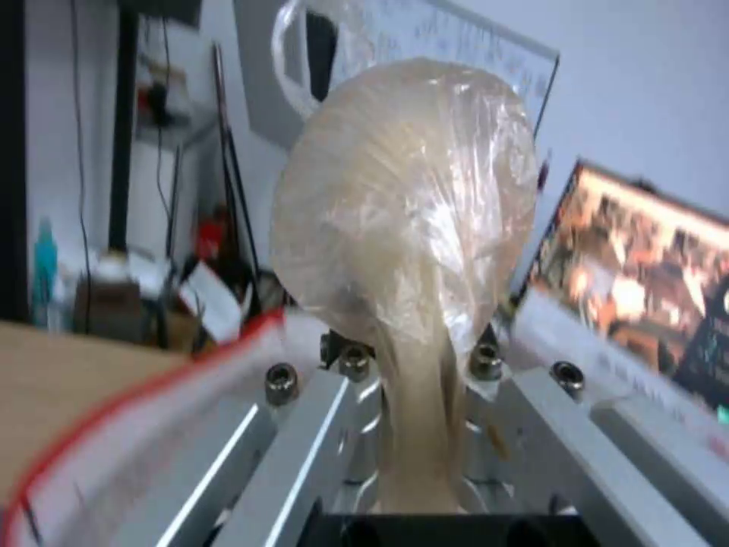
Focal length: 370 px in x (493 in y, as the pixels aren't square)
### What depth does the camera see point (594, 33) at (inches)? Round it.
104

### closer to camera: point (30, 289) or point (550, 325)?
point (550, 325)

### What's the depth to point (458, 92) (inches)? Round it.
4

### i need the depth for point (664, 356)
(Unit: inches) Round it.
40

